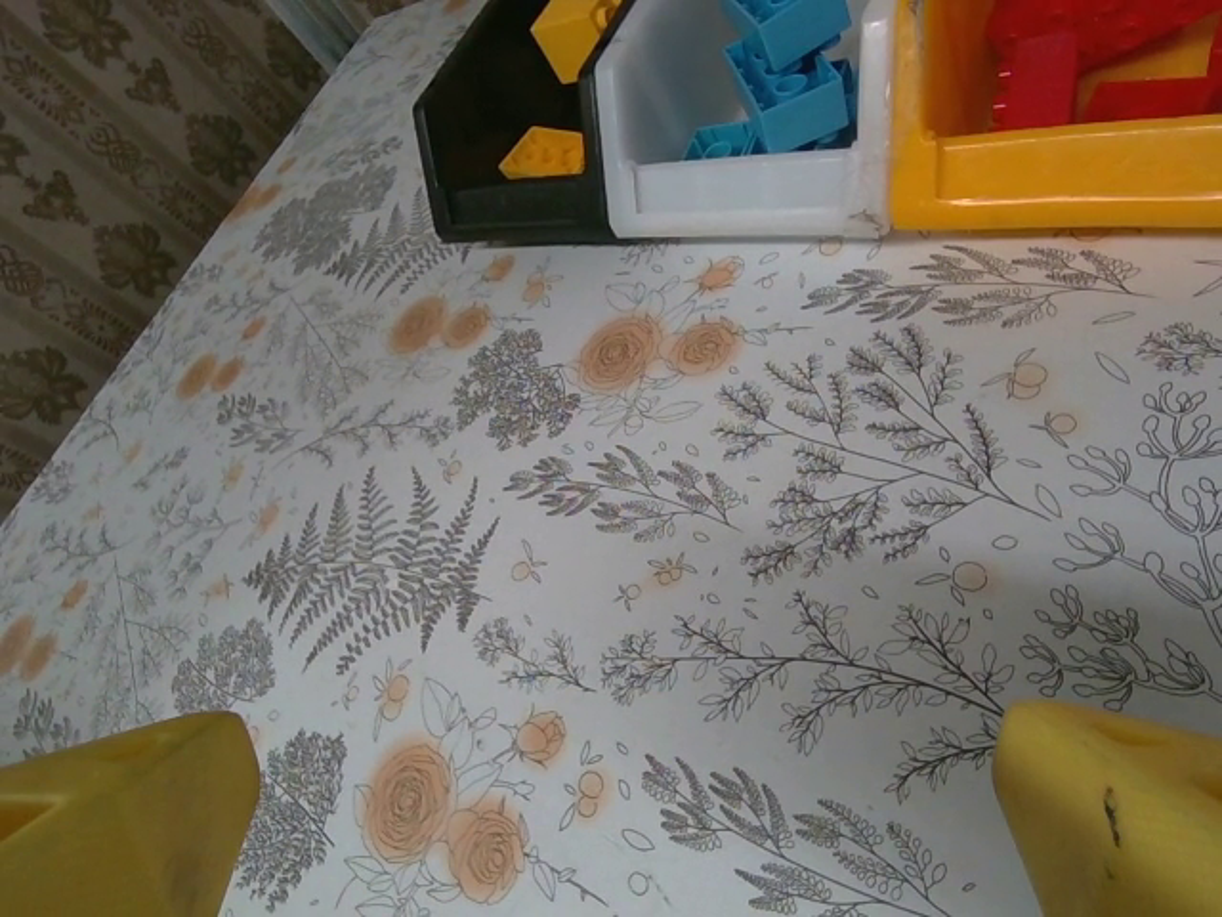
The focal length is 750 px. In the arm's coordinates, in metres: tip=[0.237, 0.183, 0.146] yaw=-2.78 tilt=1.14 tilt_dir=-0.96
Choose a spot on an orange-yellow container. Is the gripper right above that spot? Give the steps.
Orange-yellow container: pixel (1131, 172)
Spot straight below the gripper: (873, 869)
Gap right in the image ≈ 0.118 m
Gap up in the image ≈ 0.164 m
Image right, in the arm's axes = (cos(yaw), sin(yaw)) = (cos(-2.78), sin(-2.78)) = (-0.935, -0.354)
Image up, in the arm's axes = (-sin(yaw), cos(yaw)) = (0.354, -0.935)
Move = gap right × image right + gap up × image up = 0.118 × (-0.935, -0.354) + 0.164 × (0.354, -0.935) = (-0.052, -0.195) m
Target = tip + move = (0.237, 0.183) + (-0.052, -0.195) = (0.185, -0.012) m
Distance to move = √((-0.052)² + (-0.195)²) = 0.202 m
Lined up (within 0.02 m)? 0.202 ≥ 0.02, so no
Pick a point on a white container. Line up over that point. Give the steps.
White container: pixel (663, 85)
Spot straight below the gripper: (873, 869)
Gap right in the image ≈ -0.011 m
Gap up in the image ≈ 0.290 m
Image right, in the arm's axes = (cos(yaw), sin(yaw)) = (cos(-2.78), sin(-2.78)) = (-0.935, -0.354)
Image up, in the arm's axes = (-sin(yaw), cos(yaw)) = (0.354, -0.935)
Move = gap right × image right + gap up × image up = -0.011 × (-0.935, -0.354) + 0.290 × (0.354, -0.935) = (0.113, -0.267) m
Target = tip + move = (0.237, 0.183) + (0.113, -0.267) = (0.350, -0.084) m
Distance to move = √(0.113² + (-0.267)²) = 0.290 m
Lined up before moving (within 0.02 m)? 0.290 ≥ 0.02, so no
